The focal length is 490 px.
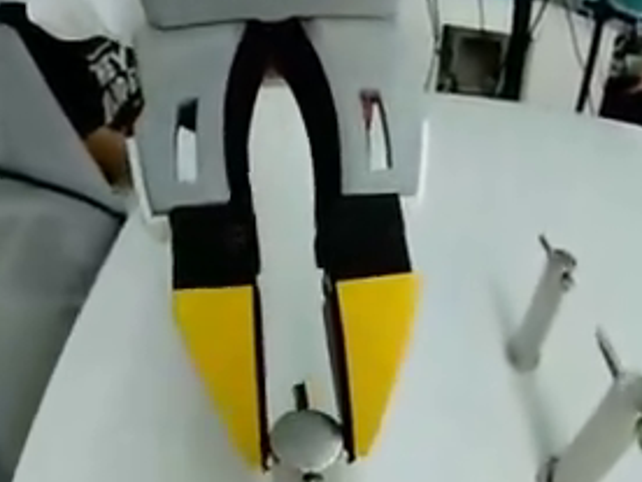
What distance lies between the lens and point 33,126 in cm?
27.7

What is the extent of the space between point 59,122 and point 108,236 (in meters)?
0.089

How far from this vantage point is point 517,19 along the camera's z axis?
0.786m

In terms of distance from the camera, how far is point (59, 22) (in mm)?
191

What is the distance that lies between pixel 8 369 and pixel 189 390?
10.6 cm

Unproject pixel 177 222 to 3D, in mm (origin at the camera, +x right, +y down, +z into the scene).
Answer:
(-37, -5, 124)

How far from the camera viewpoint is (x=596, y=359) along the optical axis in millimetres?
229

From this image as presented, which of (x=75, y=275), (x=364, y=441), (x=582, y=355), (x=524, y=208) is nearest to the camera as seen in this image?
(x=364, y=441)

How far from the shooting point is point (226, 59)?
13.6 cm

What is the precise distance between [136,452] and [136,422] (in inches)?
0.62

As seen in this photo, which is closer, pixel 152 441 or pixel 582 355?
pixel 152 441

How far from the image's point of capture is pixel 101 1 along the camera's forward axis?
0.597 feet

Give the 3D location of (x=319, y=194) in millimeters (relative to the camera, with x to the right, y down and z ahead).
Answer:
(0, -13, 139)

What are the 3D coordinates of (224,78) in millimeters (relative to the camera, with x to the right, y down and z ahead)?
(-27, -47, 135)

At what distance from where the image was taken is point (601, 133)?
0.527 m

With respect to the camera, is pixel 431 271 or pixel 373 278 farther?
pixel 431 271

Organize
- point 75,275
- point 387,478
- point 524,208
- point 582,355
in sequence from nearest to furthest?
point 387,478 → point 582,355 → point 75,275 → point 524,208

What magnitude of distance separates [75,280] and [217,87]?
20.1 centimetres

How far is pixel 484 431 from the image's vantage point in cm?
19.4

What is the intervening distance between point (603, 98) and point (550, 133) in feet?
6.331

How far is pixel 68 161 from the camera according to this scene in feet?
0.995

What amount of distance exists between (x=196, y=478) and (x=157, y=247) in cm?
16.4

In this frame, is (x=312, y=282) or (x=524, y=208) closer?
(x=312, y=282)
